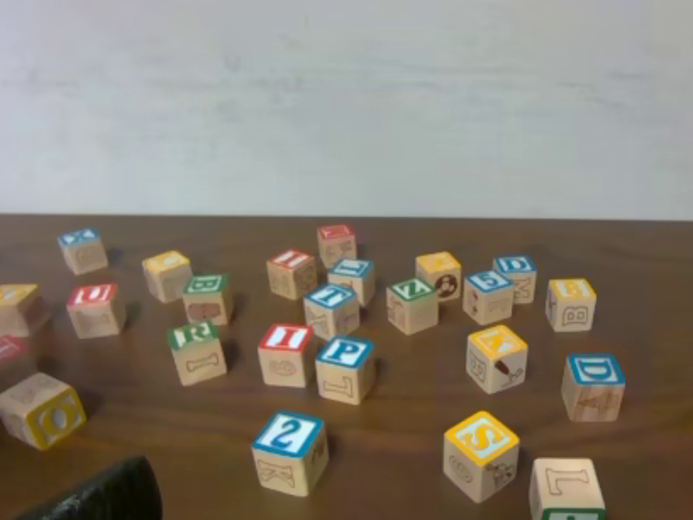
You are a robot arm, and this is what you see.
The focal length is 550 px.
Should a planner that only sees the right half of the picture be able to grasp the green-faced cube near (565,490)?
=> yes
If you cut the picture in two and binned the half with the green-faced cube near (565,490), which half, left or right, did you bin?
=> right
